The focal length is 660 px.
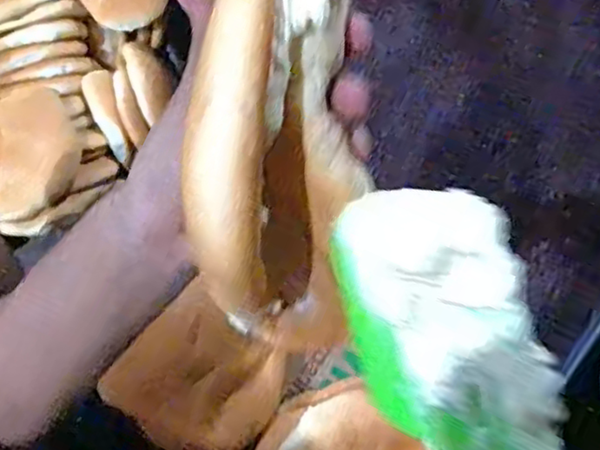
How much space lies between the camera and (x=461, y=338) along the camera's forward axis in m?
0.169

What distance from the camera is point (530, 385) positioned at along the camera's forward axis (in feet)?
0.539

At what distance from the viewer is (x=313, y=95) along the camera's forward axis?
0.206 meters

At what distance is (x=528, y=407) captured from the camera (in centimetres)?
16.7

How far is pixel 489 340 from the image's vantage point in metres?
0.165

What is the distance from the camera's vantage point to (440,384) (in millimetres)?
180

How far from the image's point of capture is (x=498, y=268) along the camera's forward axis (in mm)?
154

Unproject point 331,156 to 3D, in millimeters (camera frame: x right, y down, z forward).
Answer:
(9, -22, 213)

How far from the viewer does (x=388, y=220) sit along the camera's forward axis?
16.5 centimetres

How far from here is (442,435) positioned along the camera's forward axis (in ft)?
0.618
